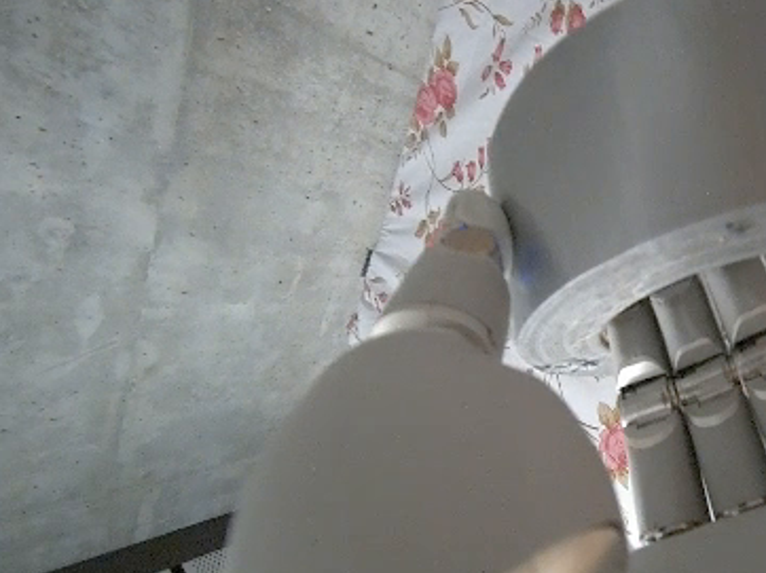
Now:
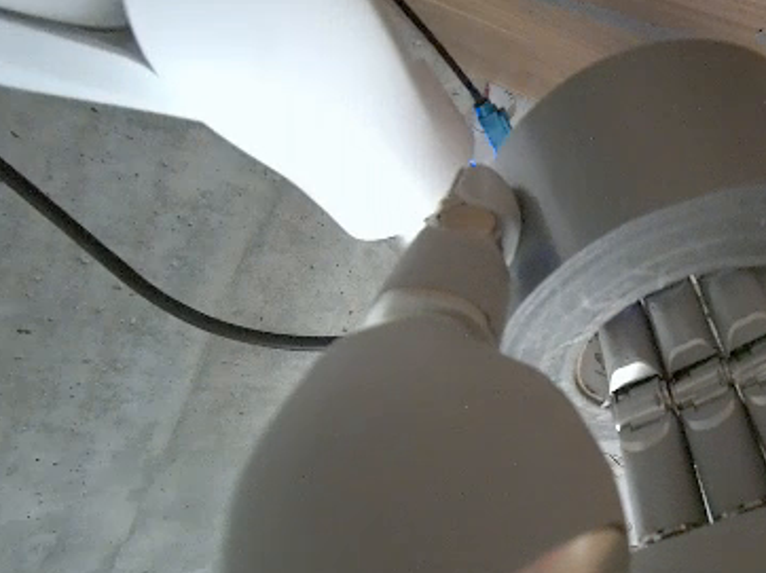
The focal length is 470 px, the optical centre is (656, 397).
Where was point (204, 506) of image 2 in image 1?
[265, 209]
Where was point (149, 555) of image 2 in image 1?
[221, 252]
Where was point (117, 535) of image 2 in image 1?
[181, 221]
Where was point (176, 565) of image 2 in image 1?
[252, 271]
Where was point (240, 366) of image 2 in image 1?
[269, 25]
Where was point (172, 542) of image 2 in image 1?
[241, 243]
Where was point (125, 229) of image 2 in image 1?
out of view
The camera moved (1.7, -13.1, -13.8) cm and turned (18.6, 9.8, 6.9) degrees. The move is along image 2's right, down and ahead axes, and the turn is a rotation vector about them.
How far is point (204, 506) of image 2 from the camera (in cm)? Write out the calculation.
Match in image 1: (265, 209)
Lens distortion: small, but non-square pixels can throw off triangulation
Depth ≈ 80.4 cm
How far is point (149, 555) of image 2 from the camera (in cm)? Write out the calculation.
Match in image 1: (221, 252)
Lens distortion: small, but non-square pixels can throw off triangulation
Depth ≈ 76.4 cm
